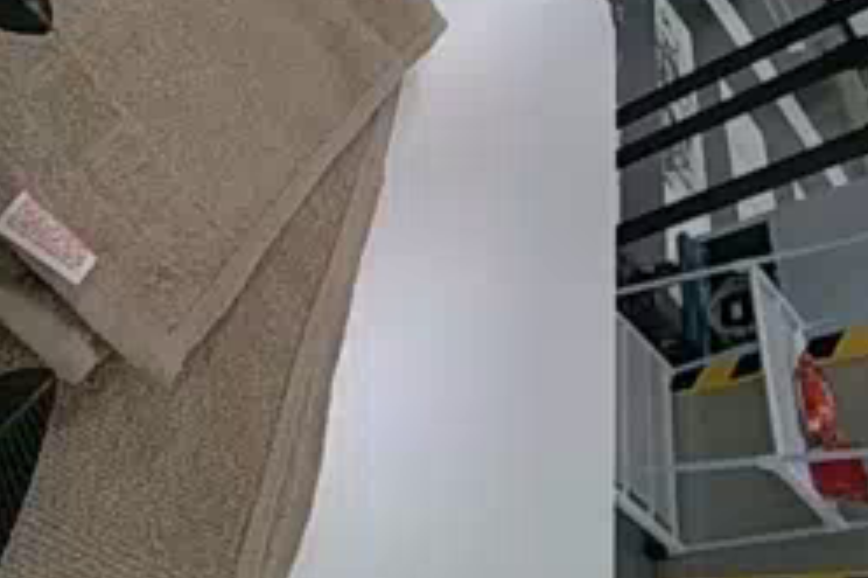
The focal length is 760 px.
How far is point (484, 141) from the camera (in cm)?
46.1
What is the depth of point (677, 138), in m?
2.256
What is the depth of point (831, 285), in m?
2.125
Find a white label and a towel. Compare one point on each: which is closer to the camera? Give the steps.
White label: pixel (36, 232), depth ~ 21.1 cm
Towel: pixel (134, 138), depth ~ 25.7 cm
Comparison: 21.1 < 25.7
Answer: white label
